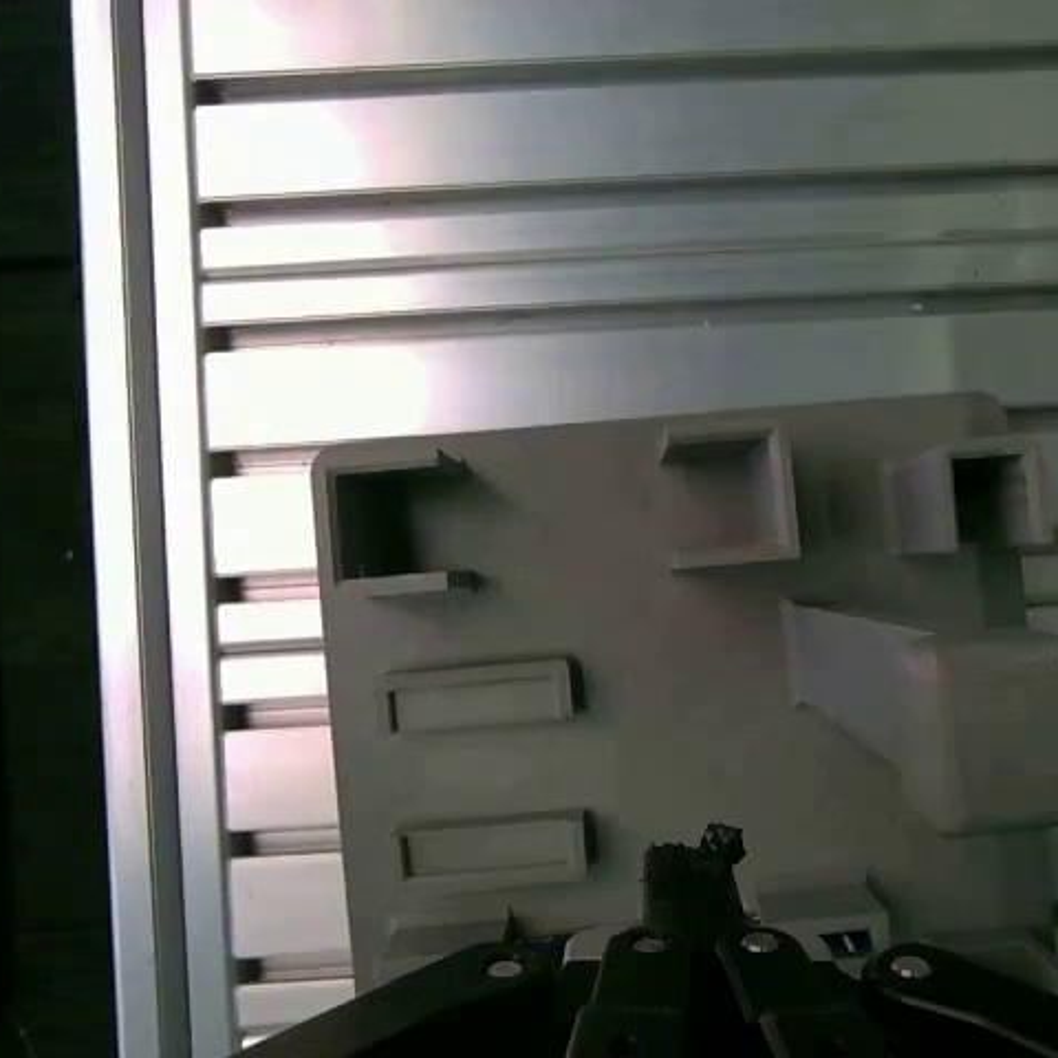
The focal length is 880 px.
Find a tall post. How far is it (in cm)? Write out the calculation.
Location: (955, 717)
Edge pixels: (930, 821), (950, 639)
Span in pixels = sqrt((950 - 930)^2 + (821 - 639)^2) = 183 px
True span: about 2.8 cm
Distance = focal length * true span / span in pixels = 880 * 2.8 / 183 = 13.5 cm
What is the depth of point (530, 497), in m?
0.268
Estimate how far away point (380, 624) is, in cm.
26.7
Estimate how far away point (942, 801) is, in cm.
13.2
